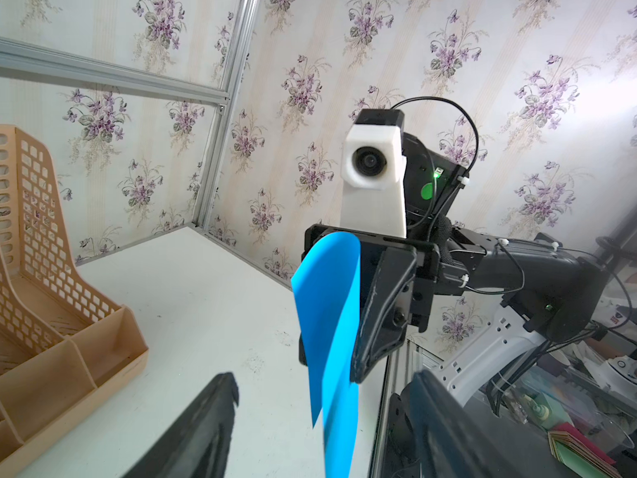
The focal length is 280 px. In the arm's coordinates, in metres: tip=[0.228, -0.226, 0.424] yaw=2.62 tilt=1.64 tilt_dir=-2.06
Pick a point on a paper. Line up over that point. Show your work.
Paper: at (326, 280)
Spot straight below the gripper: (317, 399)
Error right in the picture ≈ -0.006 m, after correcting for the viewing angle (in raw pixels, the point is right of the landing spot)
Error up in the picture ≈ 0.032 m
Picture right, in the arm's axes = (cos(yaw), sin(yaw)) = (cos(2.62), sin(2.62)) = (-0.867, 0.498)
Picture up, in the arm's axes = (-sin(yaw), cos(yaw)) = (-0.498, -0.867)
Move = error right × picture right + error up × picture up = -0.006 × (-0.867, 0.498) + 0.032 × (-0.498, -0.867) = (-0.011, -0.031) m
Goal = tip + move = (0.228, -0.226) + (-0.011, -0.031) = (0.217, -0.257) m
Length of the move = √((-0.011)² + (-0.031)²) = 0.033 m
Already lined up (within 0.02 m)? 0.033 ≥ 0.02, so no
